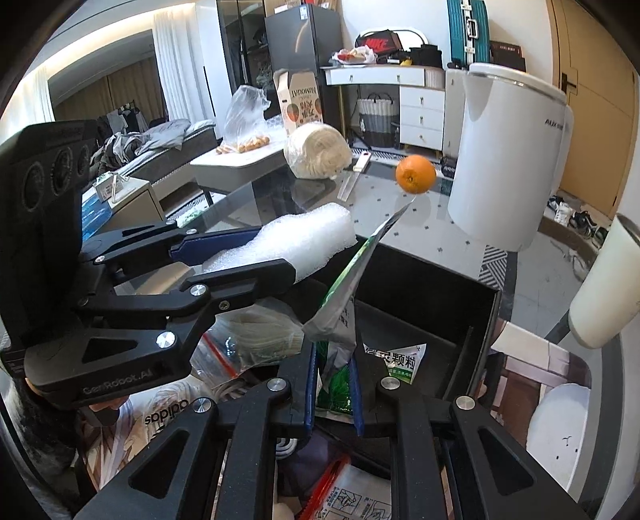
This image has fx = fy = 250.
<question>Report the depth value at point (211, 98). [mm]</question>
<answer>2280</answer>
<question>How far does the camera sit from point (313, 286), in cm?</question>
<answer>22.6</answer>
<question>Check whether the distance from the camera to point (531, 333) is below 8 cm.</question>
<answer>no</answer>
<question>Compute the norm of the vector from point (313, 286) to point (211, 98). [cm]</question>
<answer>348.0</answer>
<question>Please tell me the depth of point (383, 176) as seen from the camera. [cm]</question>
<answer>41.3</answer>
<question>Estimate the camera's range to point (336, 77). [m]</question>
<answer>1.489</answer>
